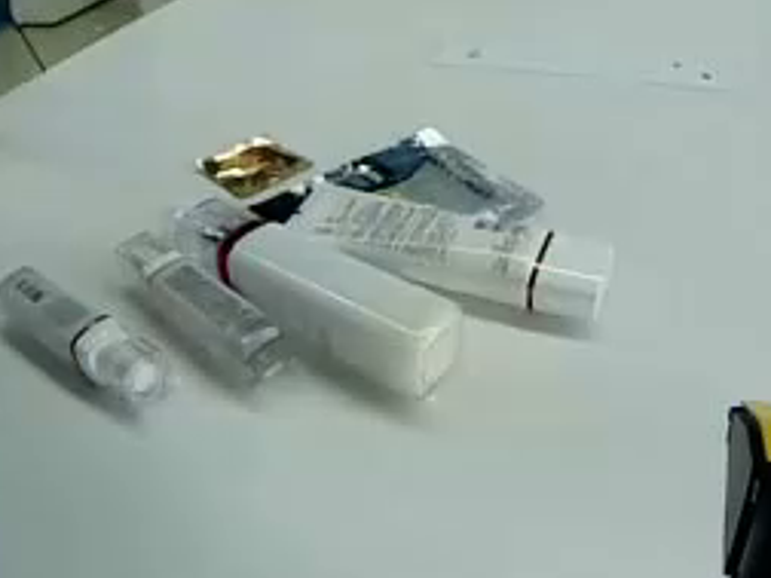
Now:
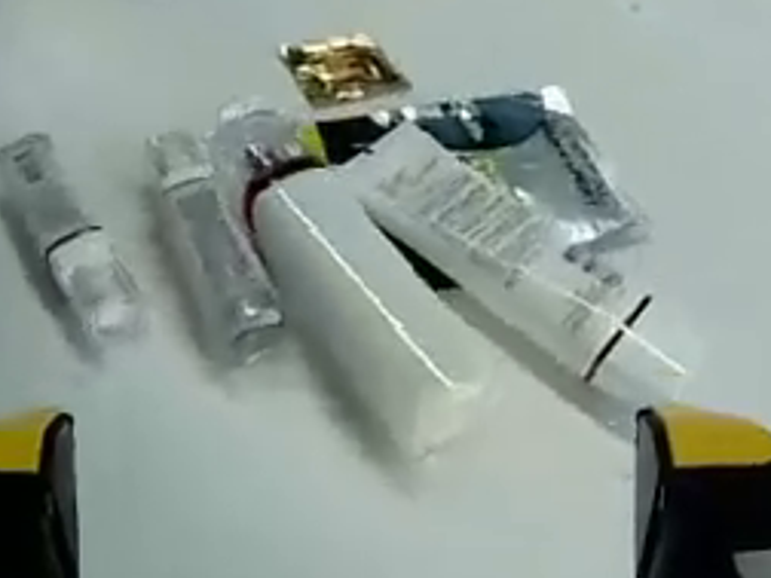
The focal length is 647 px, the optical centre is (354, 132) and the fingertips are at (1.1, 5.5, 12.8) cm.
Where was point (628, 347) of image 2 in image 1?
[551, 275]
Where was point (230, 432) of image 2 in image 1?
[267, 431]
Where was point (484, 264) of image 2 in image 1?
[418, 251]
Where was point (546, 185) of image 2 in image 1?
[444, 195]
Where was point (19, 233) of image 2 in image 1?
[31, 348]
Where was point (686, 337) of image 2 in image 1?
[598, 251]
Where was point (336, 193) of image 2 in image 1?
[286, 241]
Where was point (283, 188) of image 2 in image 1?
[244, 246]
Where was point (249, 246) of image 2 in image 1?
[233, 291]
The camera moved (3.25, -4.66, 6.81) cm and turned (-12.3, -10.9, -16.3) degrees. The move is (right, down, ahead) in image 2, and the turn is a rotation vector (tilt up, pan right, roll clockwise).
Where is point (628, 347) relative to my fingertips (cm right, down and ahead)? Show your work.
Same point in image 1: (551, 275)
Lens distortion: too large to triangulate
Depth by eye ≈ 22.4 cm
Right of the camera ≈ 10.6 cm
Down from the camera ≈ 8.3 cm
From the fingertips = (right, down, depth) - fingertips = (10.6, 8.3, 22.4) - (1.1, 5.5, 12.8) = (9.5, 2.8, 9.6) cm
Between the fingers? no
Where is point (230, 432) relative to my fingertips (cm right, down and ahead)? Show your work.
Same point in image 1: (267, 431)
Lens distortion: significant, but it mostly cancels in the depth
With the camera's turn undone = (267, 431) rotated by (12.3, 10.9, 16.3) degrees = (336, 257)
Disparity in y = 257 - 432 = -175 px
Pixels from centre = 257 - 132 = 125 px
Depth = (focal length · move down - pixels from centre · move ahead) / disparity = (647 · (-4.66) - 125 · 6.81) / (-175) = (-3015.02 - 851.25) / (-175) = -3866.27 / (-175) = 22.1 cm
Right of the camera ≈ -4.6 cm
Down from the camera ≈ 11.3 cm
From the fingertips = (right, down, depth) - fingertips = (-4.6, 11.3, 22.1) - (1.1, 5.5, 12.8) = (-5.7, 5.8, 9.3) cm
Between the fingers? no
